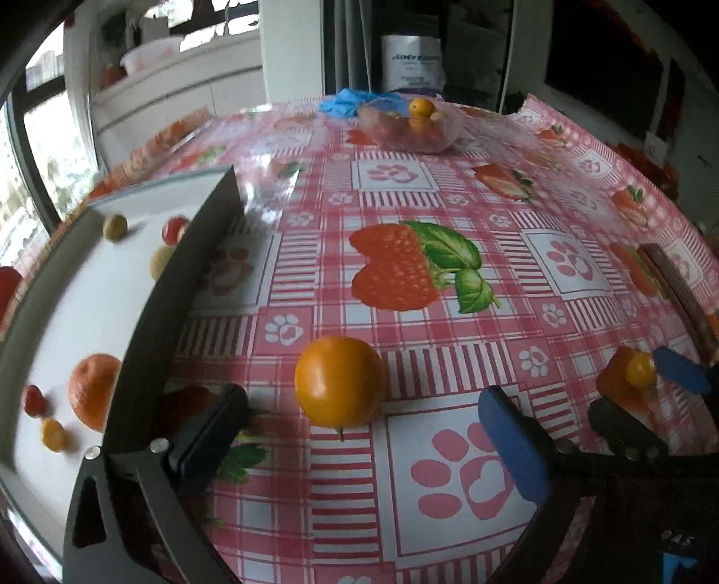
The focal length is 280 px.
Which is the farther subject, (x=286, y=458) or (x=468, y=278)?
(x=468, y=278)

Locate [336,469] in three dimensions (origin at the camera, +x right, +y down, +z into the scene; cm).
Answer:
(-0.9, 5.7, 8.5)

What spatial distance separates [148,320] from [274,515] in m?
0.090

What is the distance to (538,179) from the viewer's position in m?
0.234

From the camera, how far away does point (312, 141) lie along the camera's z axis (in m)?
0.271

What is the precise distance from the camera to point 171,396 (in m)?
0.098

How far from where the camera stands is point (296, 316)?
0.125m

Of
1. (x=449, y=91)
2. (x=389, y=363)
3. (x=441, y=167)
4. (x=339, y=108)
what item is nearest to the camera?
(x=389, y=363)

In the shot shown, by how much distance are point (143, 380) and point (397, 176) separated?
222 millimetres

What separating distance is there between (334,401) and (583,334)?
136 mm

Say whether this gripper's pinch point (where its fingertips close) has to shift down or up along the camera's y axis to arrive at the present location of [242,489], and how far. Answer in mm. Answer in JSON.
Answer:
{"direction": "down", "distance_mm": 32}

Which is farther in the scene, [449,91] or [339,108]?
[449,91]

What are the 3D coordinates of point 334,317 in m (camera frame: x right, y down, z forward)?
(-0.012, 0.005, 0.124)

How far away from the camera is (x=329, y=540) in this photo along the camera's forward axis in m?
0.068

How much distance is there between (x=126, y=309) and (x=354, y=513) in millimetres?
161

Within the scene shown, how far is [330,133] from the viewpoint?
0.949ft

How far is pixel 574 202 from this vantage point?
0.692ft

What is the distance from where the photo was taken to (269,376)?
10.7 centimetres

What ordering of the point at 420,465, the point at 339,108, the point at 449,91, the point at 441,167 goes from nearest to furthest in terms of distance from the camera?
the point at 420,465
the point at 441,167
the point at 339,108
the point at 449,91

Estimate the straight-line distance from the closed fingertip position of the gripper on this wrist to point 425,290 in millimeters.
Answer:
53

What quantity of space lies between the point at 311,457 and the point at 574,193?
343 millimetres

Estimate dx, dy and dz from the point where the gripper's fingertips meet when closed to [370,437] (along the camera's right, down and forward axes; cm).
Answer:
(0.4, 1.3, -3.8)

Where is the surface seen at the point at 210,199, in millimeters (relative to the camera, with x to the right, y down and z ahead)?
(-90, -64, 139)

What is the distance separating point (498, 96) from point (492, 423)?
1775mm

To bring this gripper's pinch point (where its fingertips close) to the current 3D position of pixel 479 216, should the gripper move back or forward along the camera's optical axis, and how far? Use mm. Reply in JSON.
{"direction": "forward", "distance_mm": 48}

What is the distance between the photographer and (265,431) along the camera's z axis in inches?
3.65

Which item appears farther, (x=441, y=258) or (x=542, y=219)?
(x=542, y=219)
